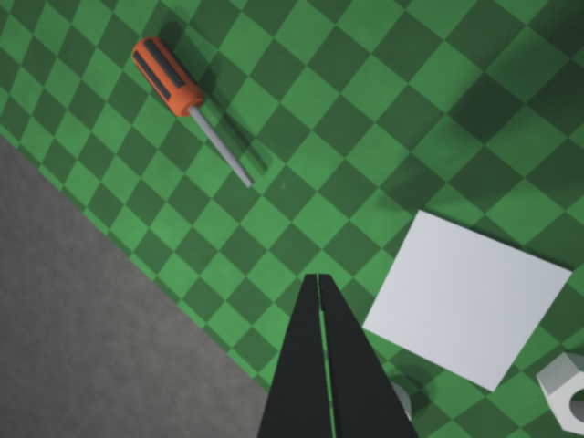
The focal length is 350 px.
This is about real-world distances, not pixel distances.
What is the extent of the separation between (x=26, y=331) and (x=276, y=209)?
1.815 m

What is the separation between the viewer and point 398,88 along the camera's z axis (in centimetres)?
21.1

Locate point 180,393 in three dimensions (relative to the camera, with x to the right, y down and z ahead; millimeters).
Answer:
(-434, 679, 1345)

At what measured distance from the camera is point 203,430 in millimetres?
1346

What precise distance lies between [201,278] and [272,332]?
0.071m

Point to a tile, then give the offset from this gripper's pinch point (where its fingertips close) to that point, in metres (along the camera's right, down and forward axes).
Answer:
(463, 298), offset (0.095, 0.019, 0.032)

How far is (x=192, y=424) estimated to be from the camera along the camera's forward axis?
1.356 m

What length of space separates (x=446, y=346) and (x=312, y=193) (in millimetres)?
135

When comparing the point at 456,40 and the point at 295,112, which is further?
the point at 295,112

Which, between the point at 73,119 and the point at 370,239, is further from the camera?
the point at 73,119

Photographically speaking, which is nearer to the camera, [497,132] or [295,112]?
[497,132]

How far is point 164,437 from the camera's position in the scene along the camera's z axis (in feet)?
4.640

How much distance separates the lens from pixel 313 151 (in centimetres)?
23.4

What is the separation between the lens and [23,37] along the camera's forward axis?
0.287 m

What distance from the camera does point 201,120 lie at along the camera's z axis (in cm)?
23.6

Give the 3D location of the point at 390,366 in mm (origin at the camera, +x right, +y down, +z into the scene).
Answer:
(70, 105, 247)

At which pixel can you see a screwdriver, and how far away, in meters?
(181, 93), 0.228 meters

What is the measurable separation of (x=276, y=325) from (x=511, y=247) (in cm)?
16.9

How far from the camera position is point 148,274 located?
0.295 metres
